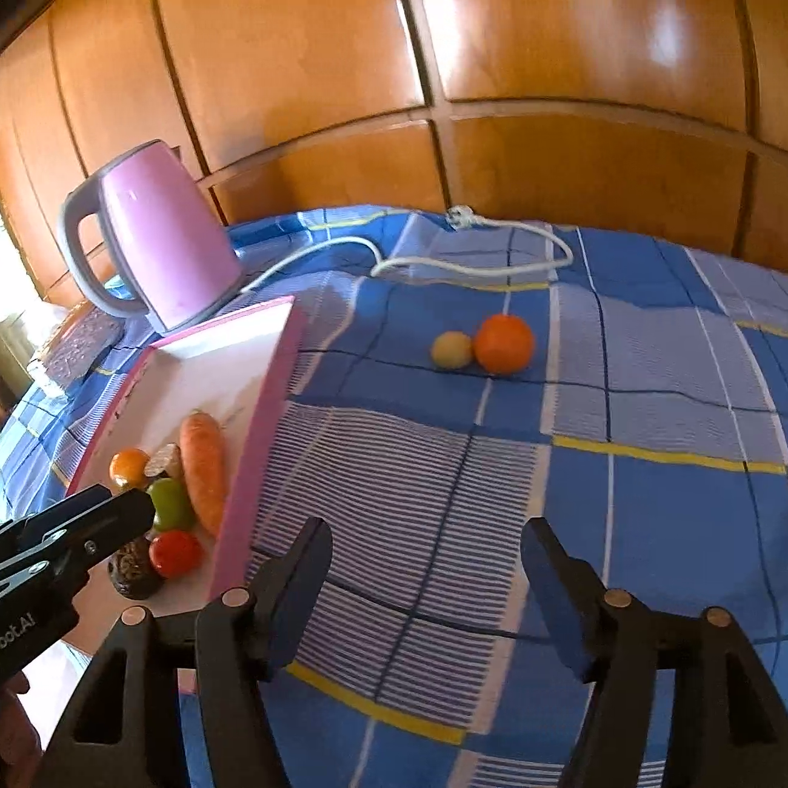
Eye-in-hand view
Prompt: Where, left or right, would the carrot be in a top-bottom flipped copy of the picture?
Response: Left

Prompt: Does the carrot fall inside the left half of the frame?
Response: Yes

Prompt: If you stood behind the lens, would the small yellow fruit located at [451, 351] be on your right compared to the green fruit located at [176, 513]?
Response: Yes

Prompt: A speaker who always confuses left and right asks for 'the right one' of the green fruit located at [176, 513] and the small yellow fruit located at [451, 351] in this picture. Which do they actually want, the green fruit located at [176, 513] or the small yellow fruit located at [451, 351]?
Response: The green fruit

